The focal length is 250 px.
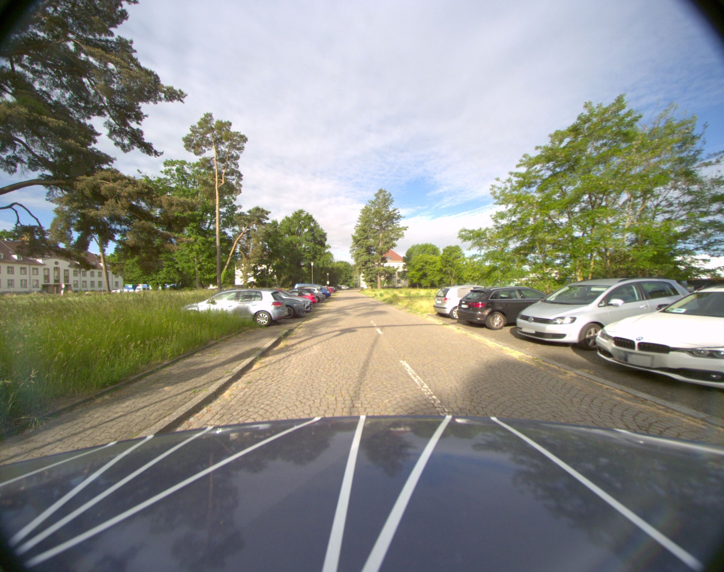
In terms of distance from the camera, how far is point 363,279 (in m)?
76.8

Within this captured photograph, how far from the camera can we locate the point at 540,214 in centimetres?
1228

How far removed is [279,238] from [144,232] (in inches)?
2419

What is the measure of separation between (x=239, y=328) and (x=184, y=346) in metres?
2.68

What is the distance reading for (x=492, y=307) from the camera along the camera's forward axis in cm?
847

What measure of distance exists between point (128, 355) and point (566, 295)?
33.9 feet

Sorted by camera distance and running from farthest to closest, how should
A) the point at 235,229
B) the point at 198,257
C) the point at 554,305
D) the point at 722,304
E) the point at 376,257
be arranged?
the point at 376,257
the point at 235,229
the point at 198,257
the point at 554,305
the point at 722,304

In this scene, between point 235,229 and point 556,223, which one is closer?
point 556,223

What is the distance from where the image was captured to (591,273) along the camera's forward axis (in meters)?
13.7

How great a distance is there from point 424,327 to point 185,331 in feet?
26.0

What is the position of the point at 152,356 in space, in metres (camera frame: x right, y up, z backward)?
(-4.13, -1.32, -4.98)

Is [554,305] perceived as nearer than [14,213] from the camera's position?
Yes

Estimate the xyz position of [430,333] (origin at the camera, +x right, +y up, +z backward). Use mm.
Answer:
(2391, -1576, -9047)

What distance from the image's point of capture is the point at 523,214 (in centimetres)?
1257

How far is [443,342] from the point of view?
7.52 m

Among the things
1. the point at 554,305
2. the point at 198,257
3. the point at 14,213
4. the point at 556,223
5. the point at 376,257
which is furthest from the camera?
the point at 376,257

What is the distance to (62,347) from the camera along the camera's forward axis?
403 cm

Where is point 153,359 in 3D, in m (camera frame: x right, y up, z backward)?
(-3.98, -1.33, -4.81)

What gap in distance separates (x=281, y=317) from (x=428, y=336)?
570 centimetres

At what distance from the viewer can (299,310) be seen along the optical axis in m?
12.5

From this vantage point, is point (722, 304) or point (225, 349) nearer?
point (722, 304)

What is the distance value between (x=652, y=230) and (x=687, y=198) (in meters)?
2.74

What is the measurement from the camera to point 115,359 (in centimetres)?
441
